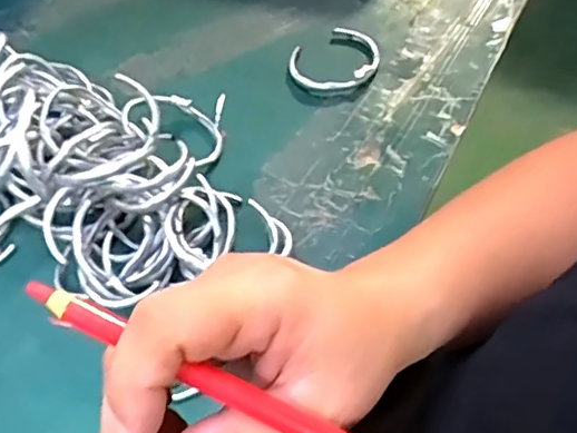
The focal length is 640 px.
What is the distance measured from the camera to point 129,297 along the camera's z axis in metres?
0.340

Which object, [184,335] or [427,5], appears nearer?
[184,335]

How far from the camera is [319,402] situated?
0.201 metres

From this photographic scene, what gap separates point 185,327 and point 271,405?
39 millimetres

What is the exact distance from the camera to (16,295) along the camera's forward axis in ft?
1.199

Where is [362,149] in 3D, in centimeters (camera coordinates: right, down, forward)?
(4.9, -4.4, 42.2)

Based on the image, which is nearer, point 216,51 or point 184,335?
point 184,335

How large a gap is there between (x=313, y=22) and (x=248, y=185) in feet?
0.507

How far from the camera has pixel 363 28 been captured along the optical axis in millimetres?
473

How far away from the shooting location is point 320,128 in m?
0.431

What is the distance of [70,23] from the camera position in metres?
0.478

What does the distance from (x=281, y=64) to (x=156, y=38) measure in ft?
0.320

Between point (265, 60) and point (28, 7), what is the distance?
195 mm

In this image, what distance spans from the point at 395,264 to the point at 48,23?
349mm

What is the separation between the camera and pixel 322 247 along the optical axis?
1.267 ft

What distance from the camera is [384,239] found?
1.274ft

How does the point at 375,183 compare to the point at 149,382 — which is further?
the point at 375,183

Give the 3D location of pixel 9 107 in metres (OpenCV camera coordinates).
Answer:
(-0.172, -0.067, 0.389)

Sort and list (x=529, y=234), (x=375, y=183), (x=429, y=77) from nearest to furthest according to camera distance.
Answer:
(x=529, y=234) < (x=375, y=183) < (x=429, y=77)

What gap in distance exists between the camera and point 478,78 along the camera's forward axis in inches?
18.20

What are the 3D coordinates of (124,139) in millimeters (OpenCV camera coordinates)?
(-100, -47, 387)

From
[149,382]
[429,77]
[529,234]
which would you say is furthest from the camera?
[429,77]

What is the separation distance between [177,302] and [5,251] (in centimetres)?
24.2
